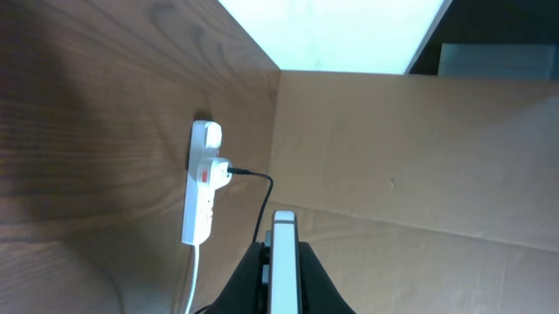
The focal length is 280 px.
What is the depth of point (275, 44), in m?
0.670
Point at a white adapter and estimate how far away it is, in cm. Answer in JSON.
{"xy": [208, 177], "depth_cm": 43.7}
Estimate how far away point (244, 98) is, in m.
0.643
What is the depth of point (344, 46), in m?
0.635
